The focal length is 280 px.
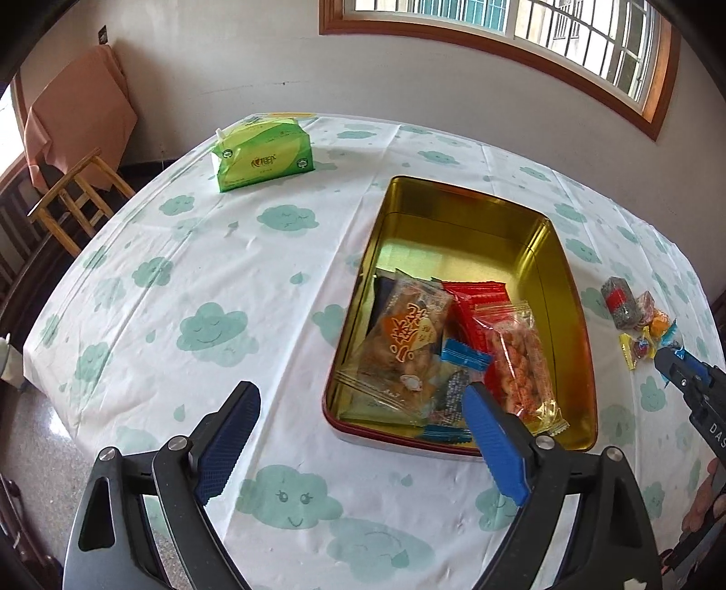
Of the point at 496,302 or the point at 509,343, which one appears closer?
the point at 509,343

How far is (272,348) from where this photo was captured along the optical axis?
202 mm

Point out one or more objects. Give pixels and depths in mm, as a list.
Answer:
- red packet (477,295): 208 mm
- small blue-ended packet (463,358): 165 mm
- gold-lined tin (562,290): 200 mm
- green tissue pack (263,152): 302 mm

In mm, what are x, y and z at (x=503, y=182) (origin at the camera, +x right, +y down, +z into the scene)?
(223, -198, 366)

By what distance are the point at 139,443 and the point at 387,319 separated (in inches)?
8.45

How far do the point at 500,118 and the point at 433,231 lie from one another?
101.5 cm

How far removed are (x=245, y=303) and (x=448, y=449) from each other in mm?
190

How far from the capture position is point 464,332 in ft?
0.637

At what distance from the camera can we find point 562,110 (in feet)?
2.253

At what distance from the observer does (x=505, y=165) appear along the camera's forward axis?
407 millimetres

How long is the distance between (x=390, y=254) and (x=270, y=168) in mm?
203

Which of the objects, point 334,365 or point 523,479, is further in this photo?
point 334,365

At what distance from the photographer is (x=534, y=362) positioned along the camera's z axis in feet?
0.534

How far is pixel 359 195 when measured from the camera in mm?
314

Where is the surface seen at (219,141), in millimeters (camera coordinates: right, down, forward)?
(-193, -228, 297)

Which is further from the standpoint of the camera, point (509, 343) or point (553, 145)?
point (553, 145)

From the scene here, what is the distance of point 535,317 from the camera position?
0.747 ft

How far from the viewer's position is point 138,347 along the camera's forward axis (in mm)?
193
